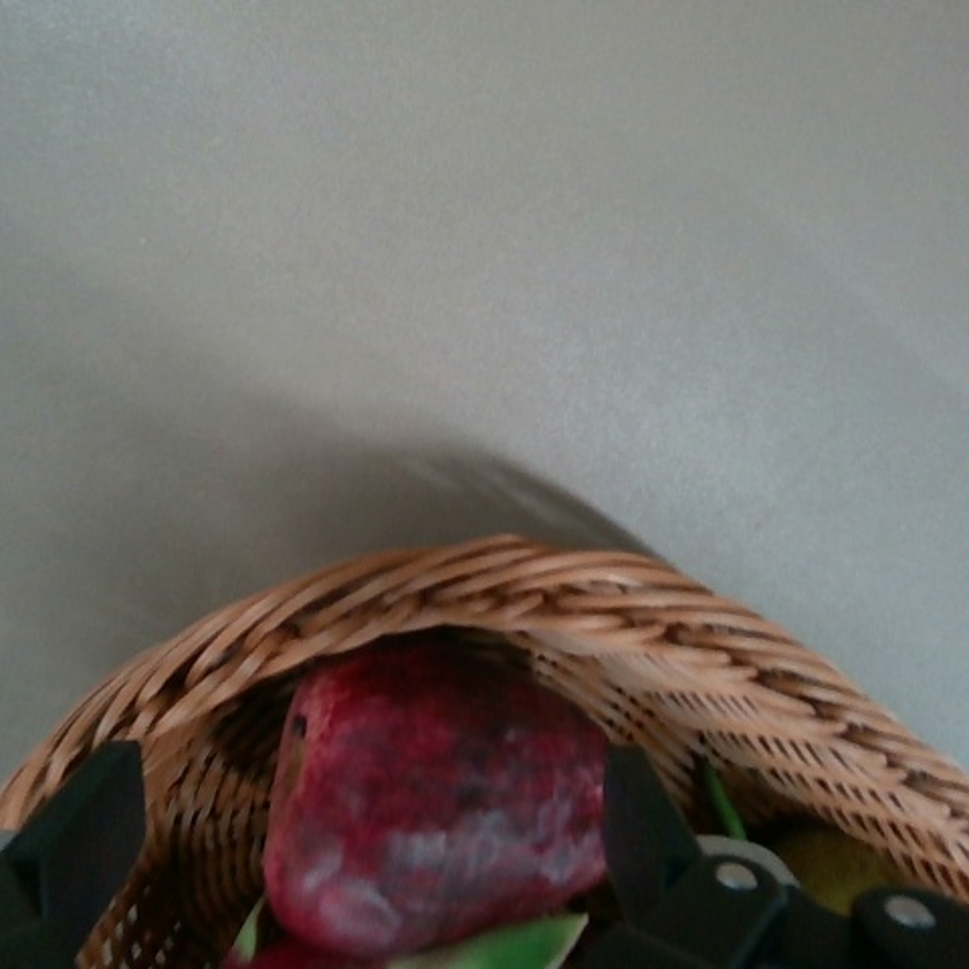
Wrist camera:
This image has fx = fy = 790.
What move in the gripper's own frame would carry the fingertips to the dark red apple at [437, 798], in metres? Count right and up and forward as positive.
(0.013, -0.004, 0.004)
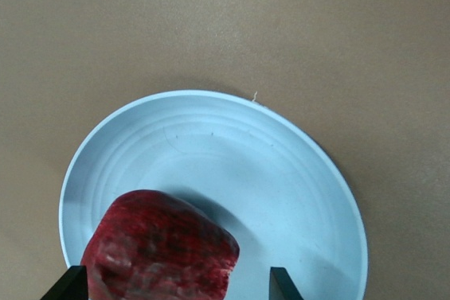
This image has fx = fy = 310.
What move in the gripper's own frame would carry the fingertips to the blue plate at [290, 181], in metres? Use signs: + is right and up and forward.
(0.065, 0.053, 0.022)
